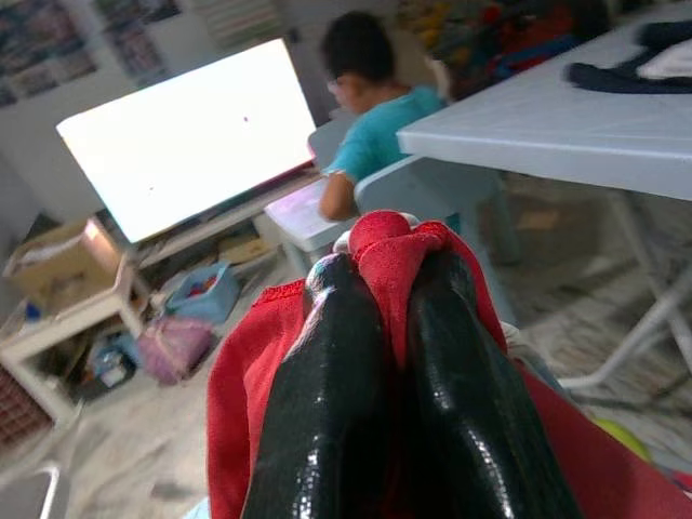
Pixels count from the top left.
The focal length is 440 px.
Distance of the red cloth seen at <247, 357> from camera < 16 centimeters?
yep
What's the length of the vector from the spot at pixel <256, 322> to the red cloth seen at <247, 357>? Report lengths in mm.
Close to 10 millimeters.
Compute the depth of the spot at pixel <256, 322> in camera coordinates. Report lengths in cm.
I'd say 10.9 centimeters.
